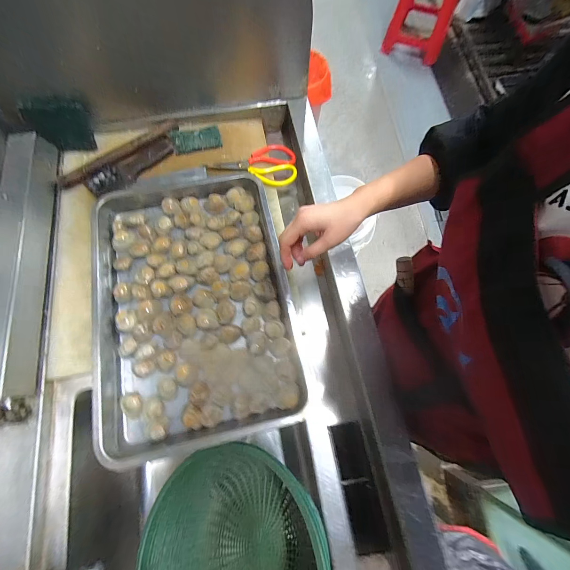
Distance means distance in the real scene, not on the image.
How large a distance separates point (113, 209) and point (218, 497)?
1.978ft

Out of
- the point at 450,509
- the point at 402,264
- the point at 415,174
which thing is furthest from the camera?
the point at 450,509

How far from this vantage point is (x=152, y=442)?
428mm

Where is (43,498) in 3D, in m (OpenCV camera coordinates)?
(-0.386, 0.343, 0.433)

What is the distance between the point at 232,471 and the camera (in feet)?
1.679

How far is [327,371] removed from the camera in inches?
21.98

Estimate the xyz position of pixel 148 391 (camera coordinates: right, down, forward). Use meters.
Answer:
(-0.239, 0.187, 0.474)

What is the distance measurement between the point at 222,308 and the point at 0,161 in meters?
0.556

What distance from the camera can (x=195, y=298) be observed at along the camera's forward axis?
0.512 metres

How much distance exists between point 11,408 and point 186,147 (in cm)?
60.5

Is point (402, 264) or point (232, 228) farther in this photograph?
point (232, 228)

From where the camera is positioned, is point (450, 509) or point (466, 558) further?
point (450, 509)

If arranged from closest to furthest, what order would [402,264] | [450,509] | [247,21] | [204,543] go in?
[402,264] → [204,543] → [247,21] → [450,509]

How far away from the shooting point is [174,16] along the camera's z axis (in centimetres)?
54.4

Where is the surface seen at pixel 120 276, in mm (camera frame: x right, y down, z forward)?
(-324, -16, 532)

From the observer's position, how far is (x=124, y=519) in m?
0.674

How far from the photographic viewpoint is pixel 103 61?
0.578 m

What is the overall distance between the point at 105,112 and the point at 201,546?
3.033 ft

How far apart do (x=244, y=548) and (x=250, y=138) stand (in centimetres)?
85.9

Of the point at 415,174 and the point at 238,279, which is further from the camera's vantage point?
the point at 238,279

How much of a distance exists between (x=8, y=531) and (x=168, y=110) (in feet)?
2.777

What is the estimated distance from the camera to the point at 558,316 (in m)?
0.183

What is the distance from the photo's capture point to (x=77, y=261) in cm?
53.6
